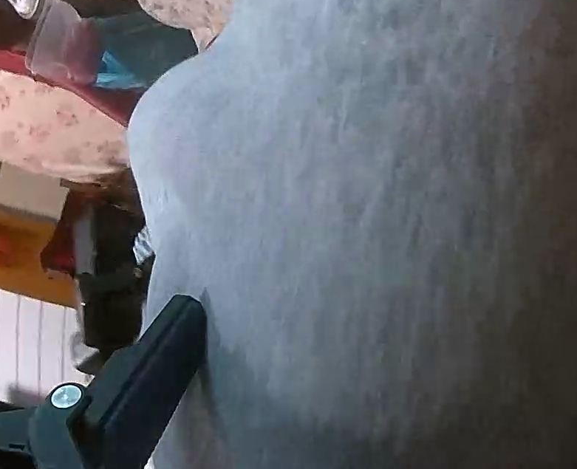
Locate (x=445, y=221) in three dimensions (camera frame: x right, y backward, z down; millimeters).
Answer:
(26, -71, -2)

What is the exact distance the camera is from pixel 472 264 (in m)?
0.070

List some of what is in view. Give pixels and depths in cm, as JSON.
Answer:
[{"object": "pants", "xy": [400, 102], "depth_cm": 7.5}]

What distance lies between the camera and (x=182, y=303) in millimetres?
110

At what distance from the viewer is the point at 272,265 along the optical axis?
9.1cm

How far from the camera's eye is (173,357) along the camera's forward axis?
0.324ft

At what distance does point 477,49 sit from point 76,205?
1.749m

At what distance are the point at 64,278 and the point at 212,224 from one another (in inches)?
66.74

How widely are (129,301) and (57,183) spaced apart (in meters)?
1.786

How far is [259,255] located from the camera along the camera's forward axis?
0.094m

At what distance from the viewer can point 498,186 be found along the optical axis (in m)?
0.069

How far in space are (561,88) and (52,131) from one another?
1.780m

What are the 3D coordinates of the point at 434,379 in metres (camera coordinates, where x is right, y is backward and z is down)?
(0.023, -0.070, 0.025)

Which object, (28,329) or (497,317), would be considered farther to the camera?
(28,329)

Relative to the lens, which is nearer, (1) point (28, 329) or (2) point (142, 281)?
(2) point (142, 281)

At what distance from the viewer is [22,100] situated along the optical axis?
1414 millimetres

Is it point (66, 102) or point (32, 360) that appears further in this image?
point (32, 360)

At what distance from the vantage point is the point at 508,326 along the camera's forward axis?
69mm
